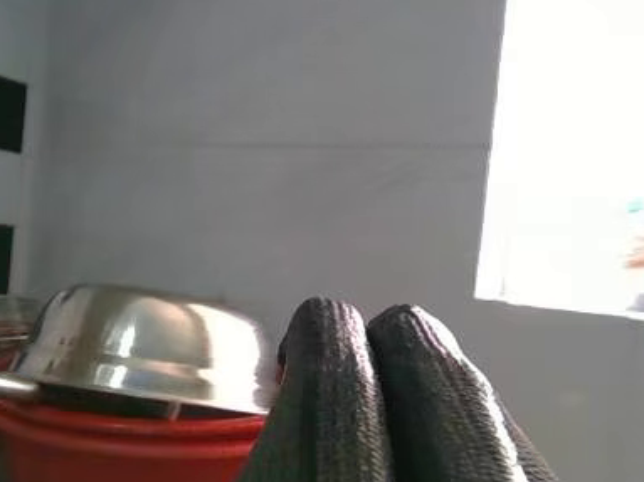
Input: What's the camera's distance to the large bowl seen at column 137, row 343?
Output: 47.5cm
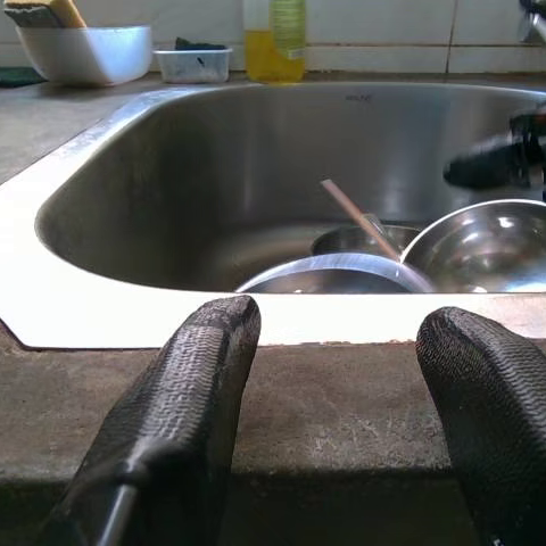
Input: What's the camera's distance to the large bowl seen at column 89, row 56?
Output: 46.0cm
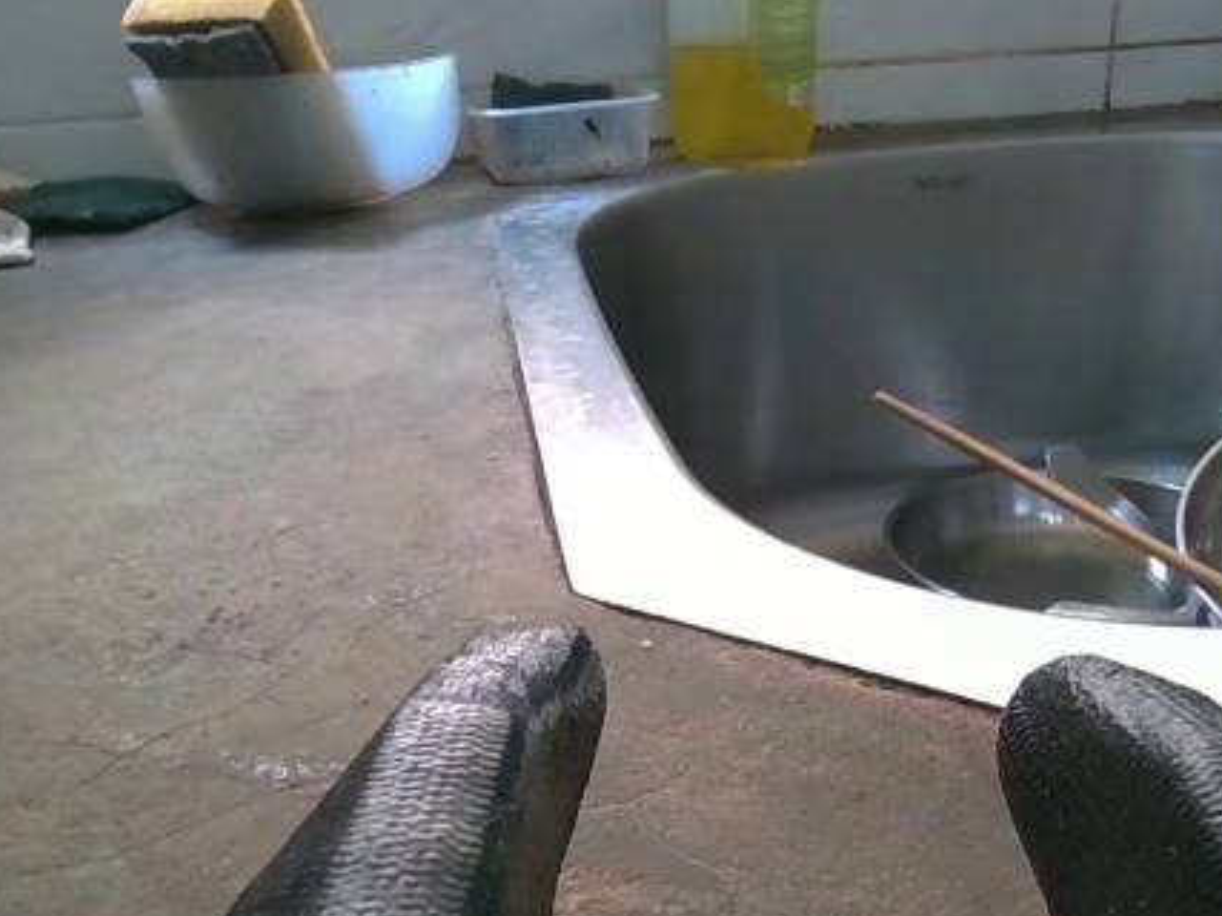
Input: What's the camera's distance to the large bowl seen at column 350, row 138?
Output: 46.8cm
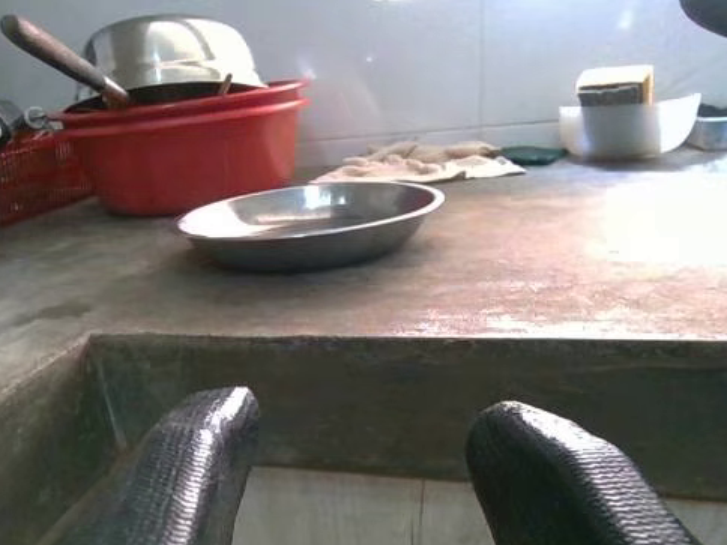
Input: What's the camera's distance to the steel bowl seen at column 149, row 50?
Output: 59.2cm
